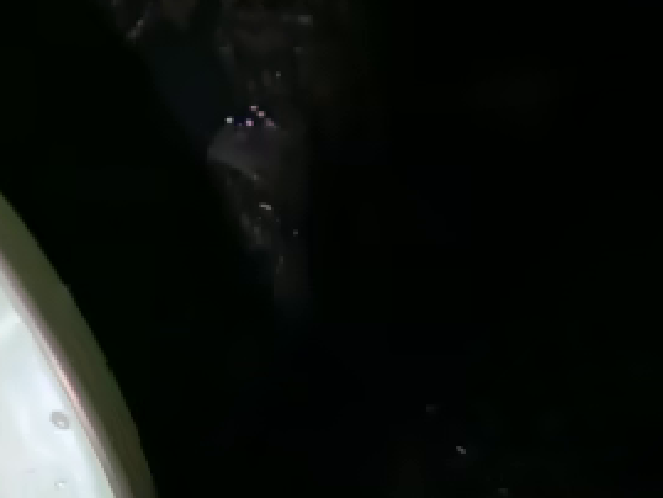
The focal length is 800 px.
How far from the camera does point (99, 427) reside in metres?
0.09

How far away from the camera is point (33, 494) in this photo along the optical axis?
0.10 meters

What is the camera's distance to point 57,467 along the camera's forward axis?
0.10m

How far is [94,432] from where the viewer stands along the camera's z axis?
0.09 meters

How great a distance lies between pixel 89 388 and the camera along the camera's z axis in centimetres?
9.2

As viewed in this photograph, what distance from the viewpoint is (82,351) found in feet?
0.31

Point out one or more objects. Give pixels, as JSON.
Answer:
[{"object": "wet tray", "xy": [545, 220]}]

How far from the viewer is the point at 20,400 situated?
99 millimetres
